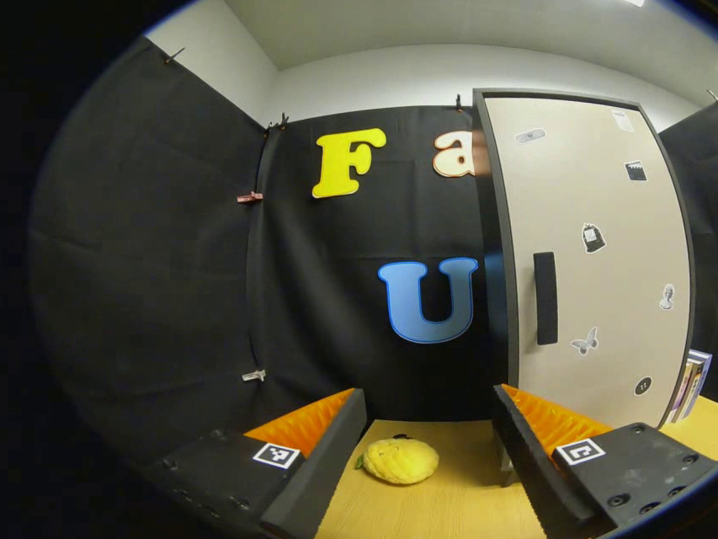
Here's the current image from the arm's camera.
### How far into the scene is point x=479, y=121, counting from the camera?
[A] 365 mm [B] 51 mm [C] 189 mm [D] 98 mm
A

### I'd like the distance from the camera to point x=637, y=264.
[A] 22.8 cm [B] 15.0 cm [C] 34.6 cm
A

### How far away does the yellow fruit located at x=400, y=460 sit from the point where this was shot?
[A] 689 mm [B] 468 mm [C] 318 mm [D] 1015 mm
B

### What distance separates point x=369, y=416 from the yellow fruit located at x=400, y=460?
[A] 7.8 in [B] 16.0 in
B

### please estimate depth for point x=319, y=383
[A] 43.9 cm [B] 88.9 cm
B

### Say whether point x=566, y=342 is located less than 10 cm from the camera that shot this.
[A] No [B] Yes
A

